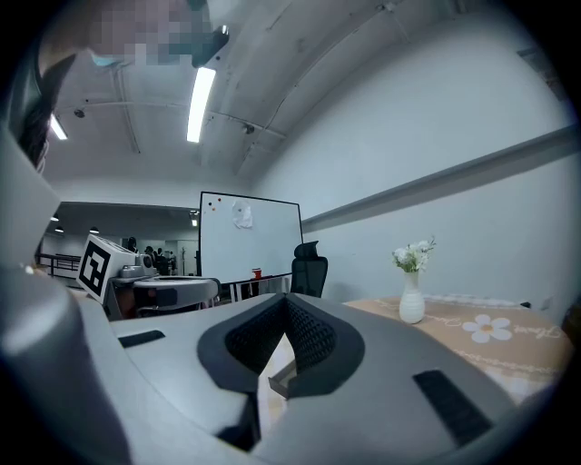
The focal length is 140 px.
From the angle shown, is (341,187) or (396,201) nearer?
(396,201)

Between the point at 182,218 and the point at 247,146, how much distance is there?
4.357 meters

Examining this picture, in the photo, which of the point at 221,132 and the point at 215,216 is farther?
the point at 221,132

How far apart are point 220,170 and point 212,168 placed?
184 millimetres

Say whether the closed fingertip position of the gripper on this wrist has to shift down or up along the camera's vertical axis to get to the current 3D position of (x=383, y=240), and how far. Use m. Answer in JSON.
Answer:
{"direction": "down", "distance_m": 0.046}

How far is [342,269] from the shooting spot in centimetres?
144.8

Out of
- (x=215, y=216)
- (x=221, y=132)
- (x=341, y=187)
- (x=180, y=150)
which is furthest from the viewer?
(x=180, y=150)

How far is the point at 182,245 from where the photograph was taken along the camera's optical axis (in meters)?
4.654

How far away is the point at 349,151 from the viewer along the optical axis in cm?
123.3

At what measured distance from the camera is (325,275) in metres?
1.057

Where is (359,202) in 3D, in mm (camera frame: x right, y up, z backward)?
(673, 262, -1218)

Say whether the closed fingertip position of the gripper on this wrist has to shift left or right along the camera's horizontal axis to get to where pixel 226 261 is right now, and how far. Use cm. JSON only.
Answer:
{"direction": "left", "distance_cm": 57.8}

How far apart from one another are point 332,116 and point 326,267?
1.728 m

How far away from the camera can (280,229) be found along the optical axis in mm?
1599

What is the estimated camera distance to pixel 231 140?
2345mm

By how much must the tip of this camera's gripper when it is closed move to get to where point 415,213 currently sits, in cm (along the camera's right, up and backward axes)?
(103.6, 17.9, -77.4)

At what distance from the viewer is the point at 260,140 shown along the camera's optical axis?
2211mm

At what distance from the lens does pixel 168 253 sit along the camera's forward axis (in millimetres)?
4280

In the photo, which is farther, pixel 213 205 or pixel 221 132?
pixel 221 132

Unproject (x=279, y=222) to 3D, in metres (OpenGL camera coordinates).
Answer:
(-0.114, 0.087, -1.612)

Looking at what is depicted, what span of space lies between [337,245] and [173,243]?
19.320 feet

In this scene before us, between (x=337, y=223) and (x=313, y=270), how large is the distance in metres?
0.653

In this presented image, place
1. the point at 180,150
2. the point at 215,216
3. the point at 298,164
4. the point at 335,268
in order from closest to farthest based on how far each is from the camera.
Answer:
the point at 215,216 → the point at 335,268 → the point at 298,164 → the point at 180,150

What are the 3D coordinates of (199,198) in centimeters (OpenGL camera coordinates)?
(-198.8, 68.8, -270.0)

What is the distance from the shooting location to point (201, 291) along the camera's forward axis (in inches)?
5.36

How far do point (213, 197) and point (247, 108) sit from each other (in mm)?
1673

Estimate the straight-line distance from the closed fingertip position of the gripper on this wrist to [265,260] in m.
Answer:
1.375
